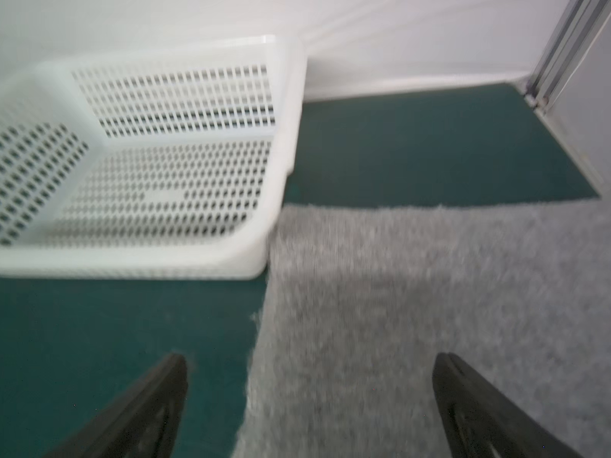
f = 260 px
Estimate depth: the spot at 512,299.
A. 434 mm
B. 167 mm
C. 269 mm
B

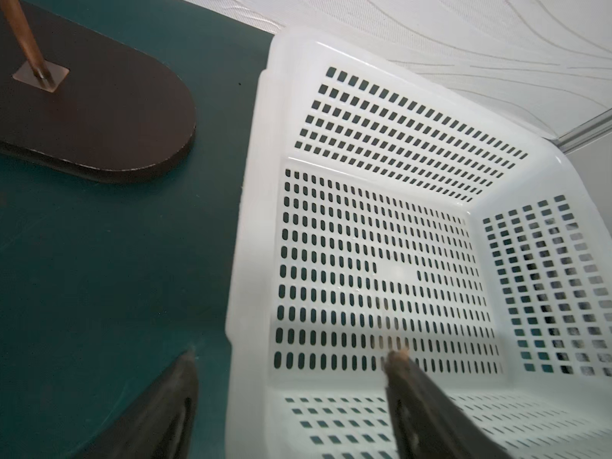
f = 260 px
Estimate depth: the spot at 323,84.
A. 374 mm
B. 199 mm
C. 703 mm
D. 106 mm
B

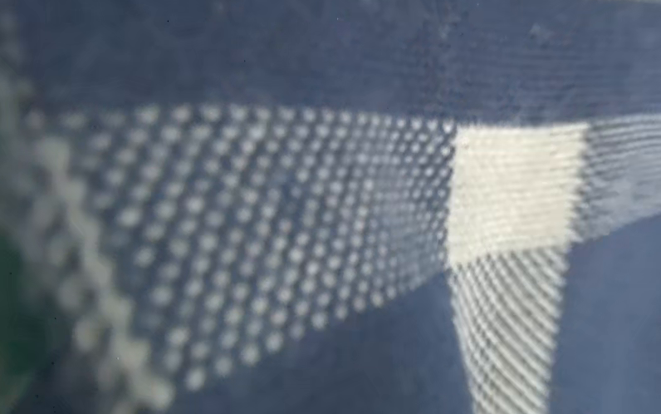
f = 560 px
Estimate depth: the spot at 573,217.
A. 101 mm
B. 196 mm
A

